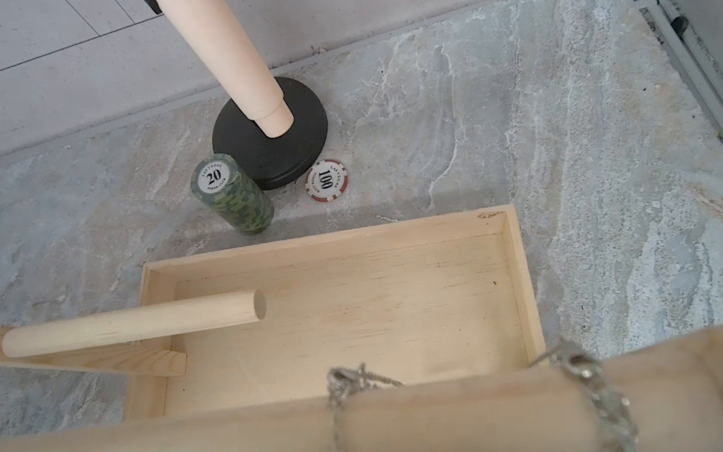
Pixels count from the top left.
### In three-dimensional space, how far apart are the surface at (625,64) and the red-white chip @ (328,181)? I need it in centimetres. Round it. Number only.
29

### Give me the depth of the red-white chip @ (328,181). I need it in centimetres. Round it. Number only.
38

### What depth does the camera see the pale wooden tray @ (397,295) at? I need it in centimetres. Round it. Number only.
33

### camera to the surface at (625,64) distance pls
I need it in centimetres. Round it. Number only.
35

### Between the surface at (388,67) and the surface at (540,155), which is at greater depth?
surface at (388,67)

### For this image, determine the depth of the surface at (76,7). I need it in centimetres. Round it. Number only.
38

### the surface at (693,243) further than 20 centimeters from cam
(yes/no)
Yes

